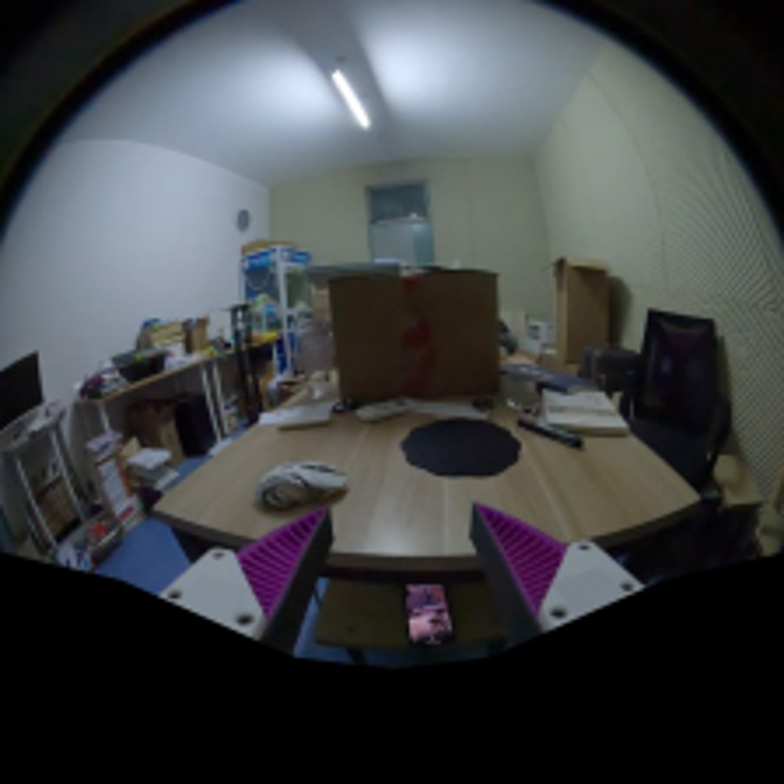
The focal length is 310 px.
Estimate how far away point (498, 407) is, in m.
0.660
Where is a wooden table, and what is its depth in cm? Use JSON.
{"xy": [386, 526], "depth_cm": 32.0}
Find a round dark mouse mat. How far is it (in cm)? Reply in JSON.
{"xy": [460, 446], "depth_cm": 49.7}
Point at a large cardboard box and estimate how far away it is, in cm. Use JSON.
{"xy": [414, 334], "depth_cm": 72.6}
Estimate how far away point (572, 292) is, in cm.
190.6
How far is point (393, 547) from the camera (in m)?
0.286
